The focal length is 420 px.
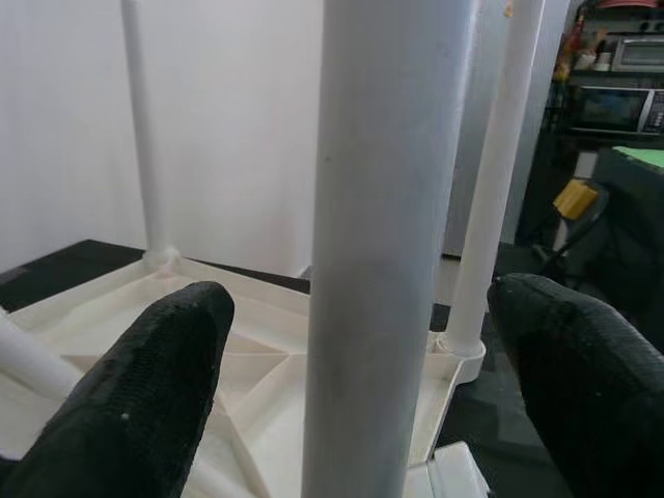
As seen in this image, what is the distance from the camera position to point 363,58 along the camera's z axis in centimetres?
6.8

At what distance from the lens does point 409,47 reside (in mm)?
71

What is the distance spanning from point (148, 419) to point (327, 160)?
0.053 metres

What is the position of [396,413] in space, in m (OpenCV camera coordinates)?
(0.014, 0.037, 0.094)

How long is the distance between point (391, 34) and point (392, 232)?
0.111 ft

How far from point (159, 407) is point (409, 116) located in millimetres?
62

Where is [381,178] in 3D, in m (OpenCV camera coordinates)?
(0.008, -0.013, 0.078)

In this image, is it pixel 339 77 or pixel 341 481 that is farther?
pixel 341 481

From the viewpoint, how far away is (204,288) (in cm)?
9.4

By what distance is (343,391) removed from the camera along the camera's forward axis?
9.2cm

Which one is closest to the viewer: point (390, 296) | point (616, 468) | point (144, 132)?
point (616, 468)

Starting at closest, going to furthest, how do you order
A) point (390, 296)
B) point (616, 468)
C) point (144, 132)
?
point (616, 468) → point (390, 296) → point (144, 132)

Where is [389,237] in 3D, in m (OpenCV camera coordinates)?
(0.010, -0.002, 0.079)

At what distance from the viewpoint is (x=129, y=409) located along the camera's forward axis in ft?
0.196

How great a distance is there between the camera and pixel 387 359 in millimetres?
89

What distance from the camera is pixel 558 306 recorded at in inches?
2.97

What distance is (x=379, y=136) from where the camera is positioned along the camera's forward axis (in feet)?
0.240

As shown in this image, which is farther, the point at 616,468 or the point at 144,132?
the point at 144,132

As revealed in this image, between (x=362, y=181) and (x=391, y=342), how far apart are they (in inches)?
1.34

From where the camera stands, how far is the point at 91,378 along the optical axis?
6.3 cm

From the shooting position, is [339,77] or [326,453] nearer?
[339,77]

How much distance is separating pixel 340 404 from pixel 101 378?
0.163ft

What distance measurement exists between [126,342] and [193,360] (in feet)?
0.038
